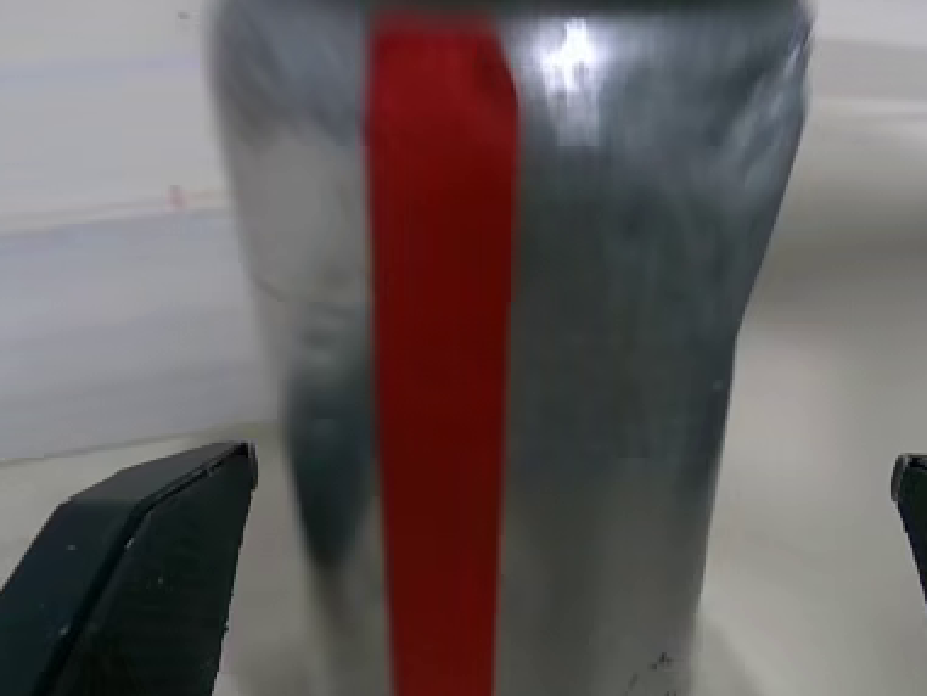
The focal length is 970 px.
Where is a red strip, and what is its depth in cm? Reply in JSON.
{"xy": [444, 96], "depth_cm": 6.6}
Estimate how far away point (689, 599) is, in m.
0.114
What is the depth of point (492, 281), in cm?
7.3
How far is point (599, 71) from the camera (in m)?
0.067
